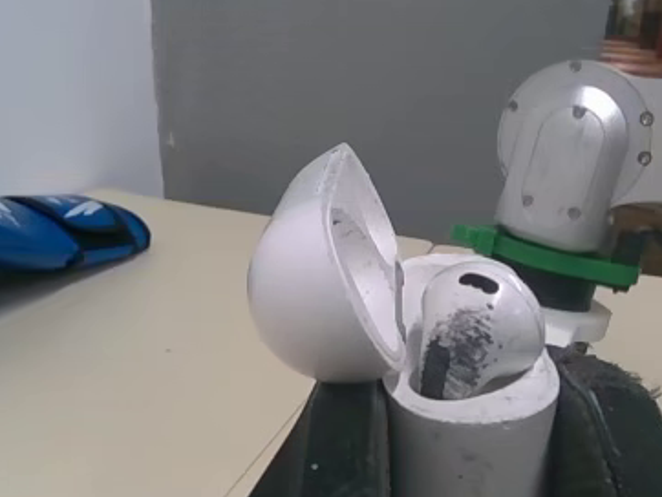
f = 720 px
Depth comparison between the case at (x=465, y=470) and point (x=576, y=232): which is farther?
point (x=576, y=232)
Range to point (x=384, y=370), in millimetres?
76 mm, roughly.
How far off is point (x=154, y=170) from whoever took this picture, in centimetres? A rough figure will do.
The camera is 90 cm from point (x=154, y=170).
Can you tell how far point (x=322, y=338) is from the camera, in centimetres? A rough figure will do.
Somewhere near 7 cm.
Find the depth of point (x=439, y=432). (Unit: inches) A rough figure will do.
3 in or so.
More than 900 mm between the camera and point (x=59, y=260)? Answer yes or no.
No
